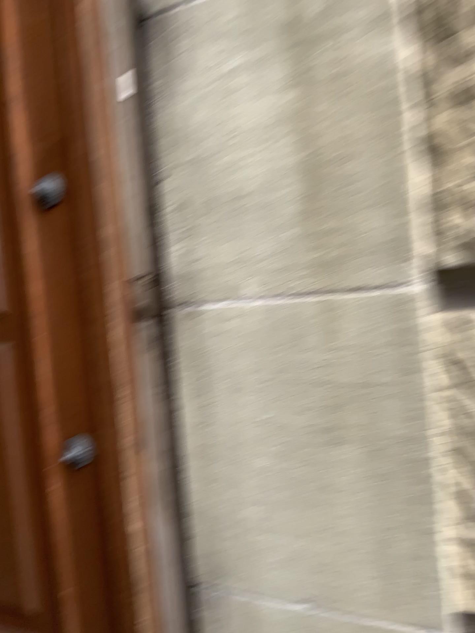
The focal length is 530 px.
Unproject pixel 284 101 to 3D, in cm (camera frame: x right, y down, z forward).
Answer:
(7, -33, 82)

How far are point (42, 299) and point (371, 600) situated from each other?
80 centimetres

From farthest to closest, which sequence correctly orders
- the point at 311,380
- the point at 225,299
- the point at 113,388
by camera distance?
the point at 113,388 → the point at 225,299 → the point at 311,380

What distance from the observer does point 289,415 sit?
33.8 inches

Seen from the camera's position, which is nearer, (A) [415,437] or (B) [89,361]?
(A) [415,437]

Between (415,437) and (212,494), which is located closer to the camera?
(415,437)

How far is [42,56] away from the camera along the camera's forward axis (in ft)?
3.41

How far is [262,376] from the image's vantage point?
0.88m

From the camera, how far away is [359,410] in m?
0.80

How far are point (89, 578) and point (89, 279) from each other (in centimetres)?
61

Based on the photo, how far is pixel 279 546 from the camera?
88 centimetres

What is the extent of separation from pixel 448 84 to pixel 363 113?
4.6 inches

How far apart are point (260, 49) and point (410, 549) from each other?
2.63ft

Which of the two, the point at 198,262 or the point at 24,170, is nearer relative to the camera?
the point at 198,262

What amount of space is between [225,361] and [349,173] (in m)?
0.37

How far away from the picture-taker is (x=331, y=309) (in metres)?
0.81

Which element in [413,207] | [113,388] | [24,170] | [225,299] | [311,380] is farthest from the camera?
[24,170]

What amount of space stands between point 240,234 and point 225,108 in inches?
8.2

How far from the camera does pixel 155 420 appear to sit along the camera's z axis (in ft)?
3.40

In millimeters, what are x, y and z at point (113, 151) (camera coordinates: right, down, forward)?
(-235, -309, 999)

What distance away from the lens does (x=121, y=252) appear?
1.00 meters

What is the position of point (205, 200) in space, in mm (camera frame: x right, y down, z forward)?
(-56, -195, 902)

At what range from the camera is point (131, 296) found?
1.01m
